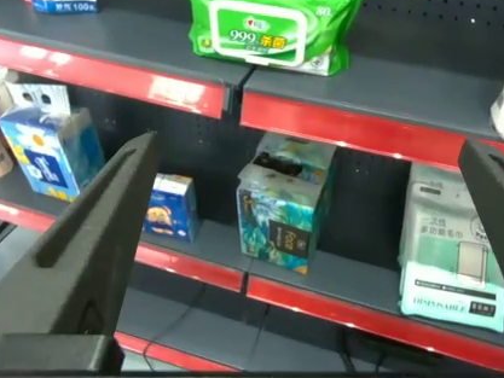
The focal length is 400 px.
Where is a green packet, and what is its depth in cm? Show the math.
Pixel: (273, 16)
Opposite edges: (192, 7), (347, 29)
Apparent size = √((347 − 192)² + (29 − 7)²) = 157 px
True size ≈ 18.0 cm
Distance = focal length × true size ÷ apparent size = 400 × 18.0 ÷ 157 = 45.9 cm
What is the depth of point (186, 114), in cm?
84.1
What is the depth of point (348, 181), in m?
0.857
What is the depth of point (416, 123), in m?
0.430
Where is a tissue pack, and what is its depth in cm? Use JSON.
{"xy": [53, 141], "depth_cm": 68.1}
